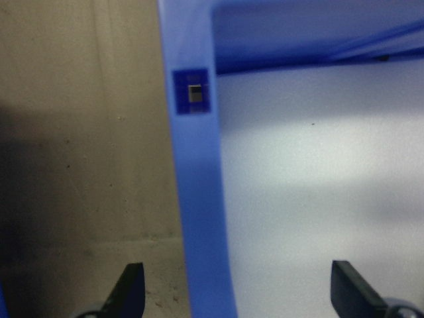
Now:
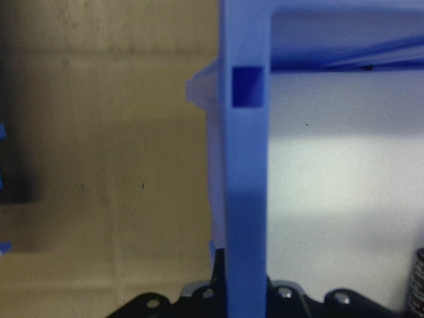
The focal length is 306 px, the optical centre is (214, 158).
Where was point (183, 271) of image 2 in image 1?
out of view
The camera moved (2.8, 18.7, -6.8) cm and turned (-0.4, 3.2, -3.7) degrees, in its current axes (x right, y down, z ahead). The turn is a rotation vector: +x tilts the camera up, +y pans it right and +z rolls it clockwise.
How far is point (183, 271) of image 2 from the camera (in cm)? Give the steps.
Match in image 1: out of view, so can't triangulate
Depth by eye ≈ 33.2 cm
